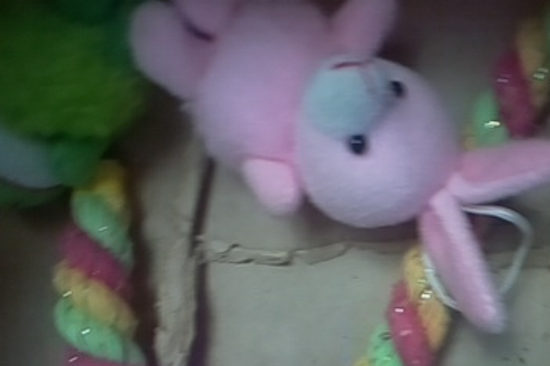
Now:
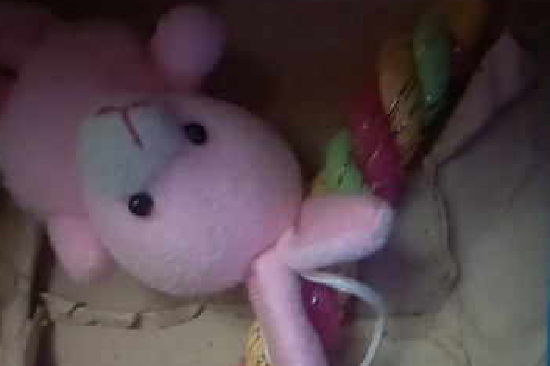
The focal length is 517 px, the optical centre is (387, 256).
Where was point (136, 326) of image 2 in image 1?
[287, 263]
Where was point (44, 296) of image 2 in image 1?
[200, 238]
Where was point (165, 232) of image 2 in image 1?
[376, 168]
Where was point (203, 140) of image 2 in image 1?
[401, 95]
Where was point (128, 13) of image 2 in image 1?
out of view
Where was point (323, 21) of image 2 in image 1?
[461, 4]
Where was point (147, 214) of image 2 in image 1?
[362, 152]
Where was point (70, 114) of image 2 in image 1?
[279, 71]
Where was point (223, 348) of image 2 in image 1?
[368, 280]
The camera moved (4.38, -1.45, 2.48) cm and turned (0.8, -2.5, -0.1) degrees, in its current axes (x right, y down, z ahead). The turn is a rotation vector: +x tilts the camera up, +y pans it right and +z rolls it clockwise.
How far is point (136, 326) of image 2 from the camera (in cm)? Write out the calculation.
Same point in image 1: (287, 263)
Lens distortion: small
Corrected for the turn = (287, 263) rotated by (-0.8, 2.5, 0.1) degrees = (310, 270)
Parallax in x = 310 − 136 = 174 px
Pixels from centre = 310 − 387 = -77 px
Depth = (focal length × move right − pixels from centre × move ahead) / parallax = (517 × 4.38 − (-77) × 2.48) / 174 = (2264.46 − (-190.96)) / 174 = 2455.42 / 174 = 14.1 cm
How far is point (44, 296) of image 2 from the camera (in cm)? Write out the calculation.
Same point in image 1: (200, 238)
Lens distortion: too large to triangulate
Depth by eye ≈ 13.6 cm
